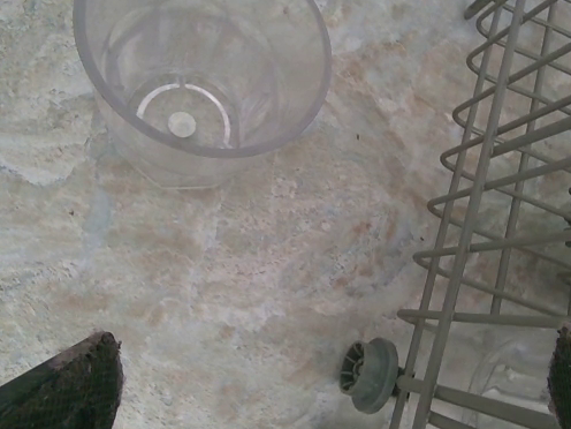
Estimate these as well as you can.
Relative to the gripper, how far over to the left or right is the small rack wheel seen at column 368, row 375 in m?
right: 0.017 metres
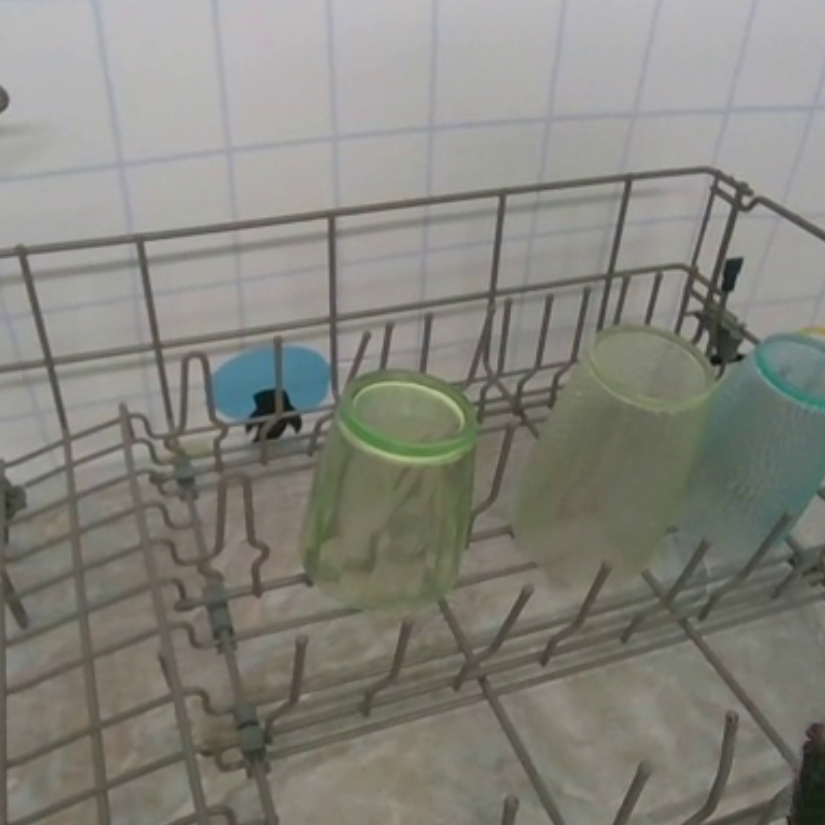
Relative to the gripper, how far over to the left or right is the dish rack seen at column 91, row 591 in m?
left: 0.163 metres
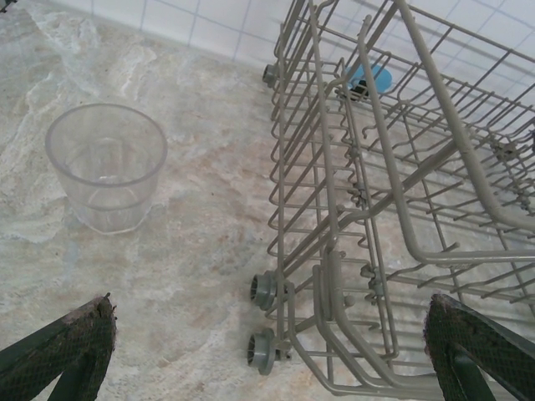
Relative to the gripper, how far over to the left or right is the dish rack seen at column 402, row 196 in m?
right: 0.060 metres
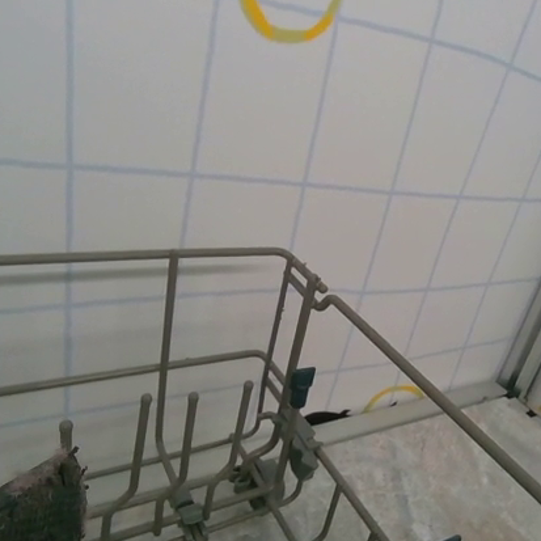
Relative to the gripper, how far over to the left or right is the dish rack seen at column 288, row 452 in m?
left: 0.016 metres
